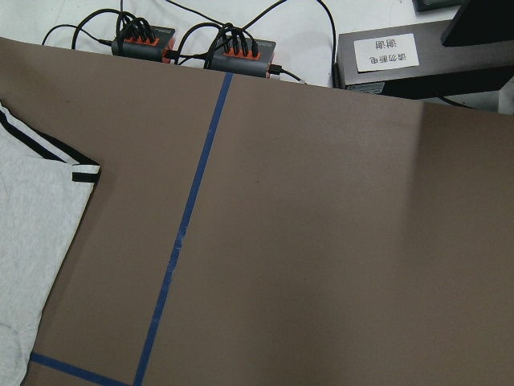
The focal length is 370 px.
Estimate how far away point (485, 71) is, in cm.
48.4
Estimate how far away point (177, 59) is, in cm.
58.2
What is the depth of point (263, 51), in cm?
57.6
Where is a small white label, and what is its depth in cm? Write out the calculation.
Location: (388, 52)
Edges: (355, 57), (416, 49)
Size in pixels = √((416 - 355)² + (57 - 49)²) = 62 px
Actual size ≈ 8.0 cm
Depth = focal length · actual size / size in pixels = 370 · 8.0 / 62 = 47.7 cm
